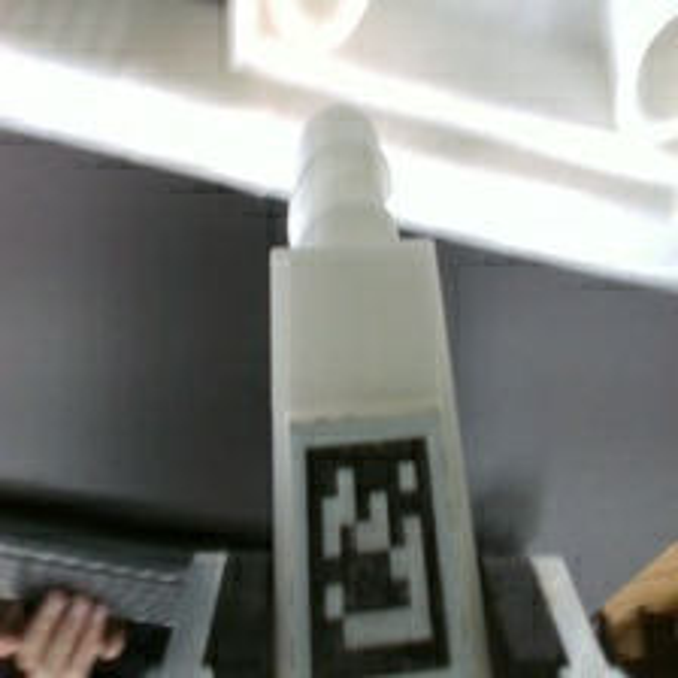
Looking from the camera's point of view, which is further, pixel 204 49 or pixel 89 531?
pixel 89 531

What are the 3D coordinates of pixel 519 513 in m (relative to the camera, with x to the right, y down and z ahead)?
(0.137, 0.079, 0.374)

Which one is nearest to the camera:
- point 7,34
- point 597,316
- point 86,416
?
point 7,34

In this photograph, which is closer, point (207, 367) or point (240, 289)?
point (240, 289)

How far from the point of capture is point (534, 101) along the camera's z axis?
16.5cm

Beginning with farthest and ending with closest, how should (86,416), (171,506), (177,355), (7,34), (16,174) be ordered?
(171,506)
(86,416)
(177,355)
(16,174)
(7,34)

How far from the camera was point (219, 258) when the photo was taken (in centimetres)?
24.9

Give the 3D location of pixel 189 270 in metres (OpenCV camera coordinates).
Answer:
(-0.082, -0.019, 0.255)

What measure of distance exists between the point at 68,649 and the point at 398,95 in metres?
0.464

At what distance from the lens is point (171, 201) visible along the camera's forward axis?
0.230m

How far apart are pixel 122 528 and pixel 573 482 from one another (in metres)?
0.375

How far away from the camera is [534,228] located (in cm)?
18.4

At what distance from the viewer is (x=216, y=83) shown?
0.169 meters

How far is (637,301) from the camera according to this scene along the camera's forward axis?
0.810ft

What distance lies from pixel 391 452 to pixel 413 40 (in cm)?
11.4

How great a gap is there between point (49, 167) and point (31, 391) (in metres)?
0.141

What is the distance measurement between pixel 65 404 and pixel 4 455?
91 millimetres

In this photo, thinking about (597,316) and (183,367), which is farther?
(183,367)

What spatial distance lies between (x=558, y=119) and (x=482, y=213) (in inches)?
1.22

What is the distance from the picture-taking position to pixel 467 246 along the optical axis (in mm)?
233

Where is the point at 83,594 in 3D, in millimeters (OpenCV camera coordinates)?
(-249, 141, 459)

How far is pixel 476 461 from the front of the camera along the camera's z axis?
0.337m

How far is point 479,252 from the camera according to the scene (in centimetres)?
23.5
